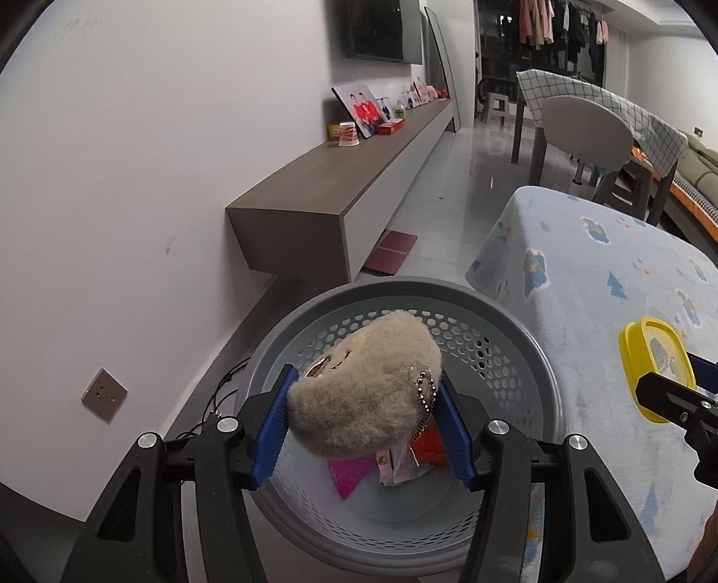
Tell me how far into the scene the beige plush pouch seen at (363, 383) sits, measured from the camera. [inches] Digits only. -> 4
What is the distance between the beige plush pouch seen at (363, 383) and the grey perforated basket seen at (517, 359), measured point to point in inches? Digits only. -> 8
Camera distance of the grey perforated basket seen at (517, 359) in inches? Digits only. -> 9
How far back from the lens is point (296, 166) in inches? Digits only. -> 31
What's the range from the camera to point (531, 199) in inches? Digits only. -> 18
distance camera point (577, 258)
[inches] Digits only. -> 13
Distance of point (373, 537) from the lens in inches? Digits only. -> 7
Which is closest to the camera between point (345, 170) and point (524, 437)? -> point (524, 437)
